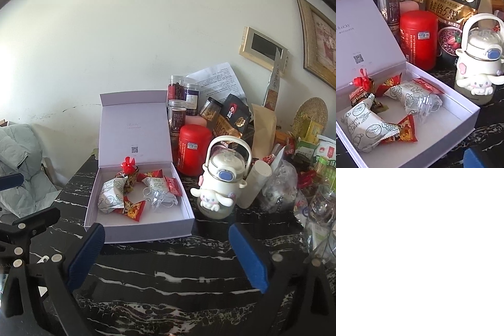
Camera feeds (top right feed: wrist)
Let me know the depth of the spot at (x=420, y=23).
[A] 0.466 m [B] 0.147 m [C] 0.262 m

[A] 0.466 m

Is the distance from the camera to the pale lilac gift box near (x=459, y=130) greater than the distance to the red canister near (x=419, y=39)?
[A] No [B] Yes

[A] No

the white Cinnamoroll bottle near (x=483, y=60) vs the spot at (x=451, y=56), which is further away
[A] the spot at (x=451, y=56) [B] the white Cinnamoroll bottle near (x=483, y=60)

[A] the spot at (x=451, y=56)

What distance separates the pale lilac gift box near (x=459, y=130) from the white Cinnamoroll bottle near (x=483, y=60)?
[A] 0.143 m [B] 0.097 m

[A] 0.143 m

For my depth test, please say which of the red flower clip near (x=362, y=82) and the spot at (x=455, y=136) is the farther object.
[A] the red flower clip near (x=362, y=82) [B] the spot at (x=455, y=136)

[A] the red flower clip near (x=362, y=82)

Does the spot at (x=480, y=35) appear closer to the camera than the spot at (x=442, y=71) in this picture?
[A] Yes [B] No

[A] Yes

